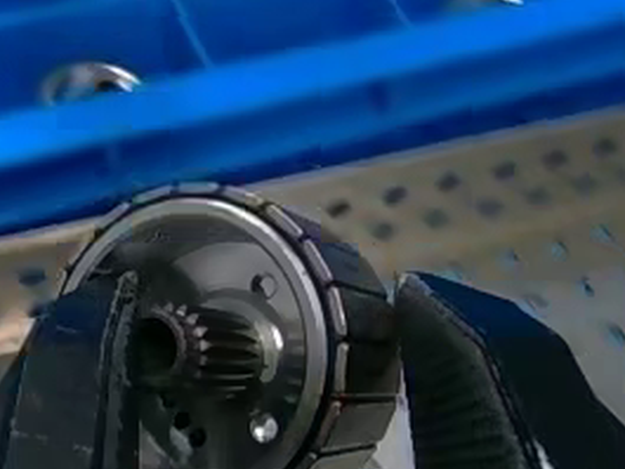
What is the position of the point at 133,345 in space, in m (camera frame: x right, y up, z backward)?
(-0.017, -0.010, -0.085)

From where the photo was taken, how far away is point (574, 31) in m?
0.23

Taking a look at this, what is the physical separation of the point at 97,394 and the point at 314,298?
30 mm

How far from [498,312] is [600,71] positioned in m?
0.17

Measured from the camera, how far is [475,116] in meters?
0.24

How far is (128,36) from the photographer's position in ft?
0.81

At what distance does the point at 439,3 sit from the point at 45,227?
0.15 m

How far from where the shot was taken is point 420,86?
0.730 feet

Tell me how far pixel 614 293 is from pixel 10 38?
0.552 ft

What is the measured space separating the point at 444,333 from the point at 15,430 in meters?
0.04

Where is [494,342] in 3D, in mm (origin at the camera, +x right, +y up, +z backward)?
(15, -9, -83)

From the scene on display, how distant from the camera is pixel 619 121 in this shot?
244 millimetres

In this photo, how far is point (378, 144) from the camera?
233mm

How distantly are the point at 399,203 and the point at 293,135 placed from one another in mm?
35

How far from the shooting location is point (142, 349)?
0.10m

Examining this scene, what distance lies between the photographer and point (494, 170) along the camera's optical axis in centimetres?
23.8

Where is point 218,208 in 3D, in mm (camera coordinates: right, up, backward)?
(-11, 3, -101)

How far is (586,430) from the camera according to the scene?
0.07 m
